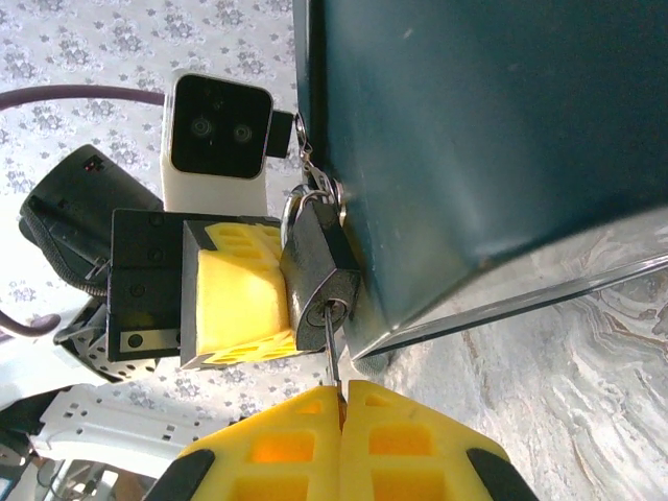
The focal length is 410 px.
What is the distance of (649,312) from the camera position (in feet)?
0.74

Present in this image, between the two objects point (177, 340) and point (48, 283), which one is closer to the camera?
point (177, 340)

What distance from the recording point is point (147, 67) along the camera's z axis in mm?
675

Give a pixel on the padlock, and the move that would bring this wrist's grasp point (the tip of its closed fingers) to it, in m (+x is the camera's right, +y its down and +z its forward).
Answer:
[318,276], offset (-0.005, -0.029, 0.013)

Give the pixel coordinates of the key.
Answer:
(331, 350)

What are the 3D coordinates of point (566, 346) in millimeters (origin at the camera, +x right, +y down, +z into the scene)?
(154, 63, 269)

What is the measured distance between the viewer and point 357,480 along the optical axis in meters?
0.06

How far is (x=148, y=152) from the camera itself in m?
0.69

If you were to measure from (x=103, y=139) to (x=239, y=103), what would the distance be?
0.62 metres

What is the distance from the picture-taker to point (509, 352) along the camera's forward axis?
0.32 meters

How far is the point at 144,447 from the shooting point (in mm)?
412

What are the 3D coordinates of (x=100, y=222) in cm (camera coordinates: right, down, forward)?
(-13.4, -1.6, 23.1)

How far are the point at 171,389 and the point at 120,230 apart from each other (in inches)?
26.43

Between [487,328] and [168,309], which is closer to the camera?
[168,309]

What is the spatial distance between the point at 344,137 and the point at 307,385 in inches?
29.03

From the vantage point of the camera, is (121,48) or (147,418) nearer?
(147,418)

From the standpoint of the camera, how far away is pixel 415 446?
71mm

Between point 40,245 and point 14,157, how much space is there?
57.2 cm

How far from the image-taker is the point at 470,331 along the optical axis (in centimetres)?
38.3
